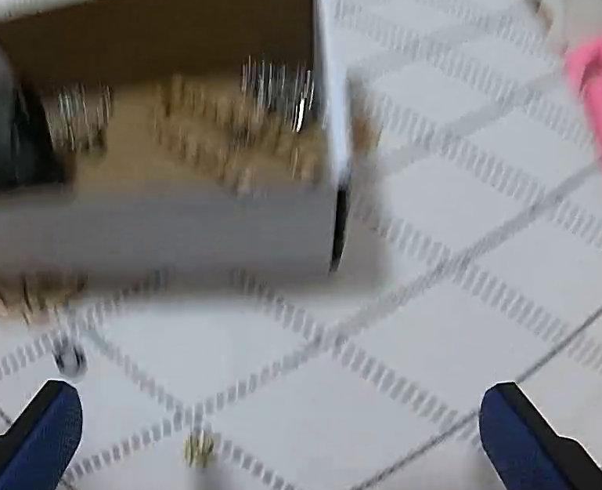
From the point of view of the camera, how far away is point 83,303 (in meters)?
0.203

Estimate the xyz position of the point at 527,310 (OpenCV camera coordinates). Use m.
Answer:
(0.101, 0.029, 0.197)

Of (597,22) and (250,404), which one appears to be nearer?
(250,404)

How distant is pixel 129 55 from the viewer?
0.231 meters

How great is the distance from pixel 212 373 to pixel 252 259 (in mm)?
49

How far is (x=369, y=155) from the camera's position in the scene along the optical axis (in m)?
0.233

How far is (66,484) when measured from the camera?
169 mm

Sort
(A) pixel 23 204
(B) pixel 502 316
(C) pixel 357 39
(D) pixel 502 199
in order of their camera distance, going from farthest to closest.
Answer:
(C) pixel 357 39
(D) pixel 502 199
(B) pixel 502 316
(A) pixel 23 204

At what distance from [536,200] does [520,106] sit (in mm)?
62

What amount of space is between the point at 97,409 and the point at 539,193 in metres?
0.231

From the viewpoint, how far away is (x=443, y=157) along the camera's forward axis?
23.2cm

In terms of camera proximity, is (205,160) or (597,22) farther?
(597,22)

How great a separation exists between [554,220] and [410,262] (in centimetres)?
8.0

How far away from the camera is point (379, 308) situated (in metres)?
0.200

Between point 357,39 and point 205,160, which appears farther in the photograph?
point 357,39

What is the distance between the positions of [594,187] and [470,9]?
14.7 centimetres

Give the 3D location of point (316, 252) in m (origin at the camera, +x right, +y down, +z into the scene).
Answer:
(0.006, 0.003, 0.188)

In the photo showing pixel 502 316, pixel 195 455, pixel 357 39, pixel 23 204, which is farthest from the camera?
pixel 357 39

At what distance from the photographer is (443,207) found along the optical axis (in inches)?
8.65

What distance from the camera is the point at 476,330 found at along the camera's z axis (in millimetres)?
195

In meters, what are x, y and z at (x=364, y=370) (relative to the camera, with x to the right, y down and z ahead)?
(0.026, 0.050, 0.189)

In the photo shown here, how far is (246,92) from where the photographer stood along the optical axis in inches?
9.68

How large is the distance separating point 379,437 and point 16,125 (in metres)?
0.206
